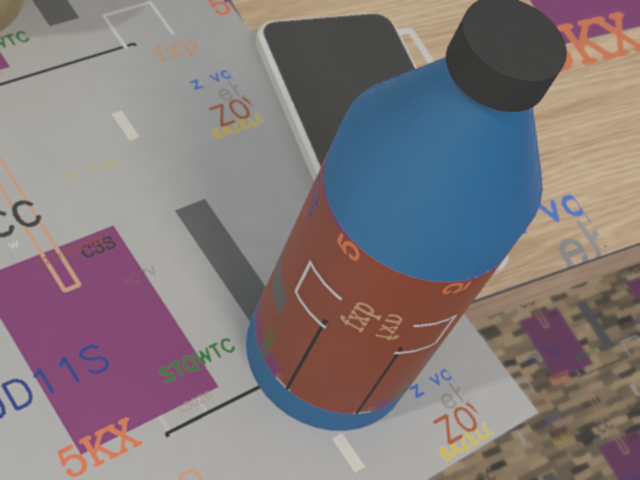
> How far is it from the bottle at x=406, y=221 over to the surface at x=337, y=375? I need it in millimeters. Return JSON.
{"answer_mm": 88}
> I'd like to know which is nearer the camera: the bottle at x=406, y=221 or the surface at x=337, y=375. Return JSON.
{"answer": "bottle at x=406, y=221"}
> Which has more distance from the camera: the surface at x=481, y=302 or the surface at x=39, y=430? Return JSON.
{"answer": "surface at x=481, y=302"}
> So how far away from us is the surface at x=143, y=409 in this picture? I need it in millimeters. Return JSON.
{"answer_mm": 431}
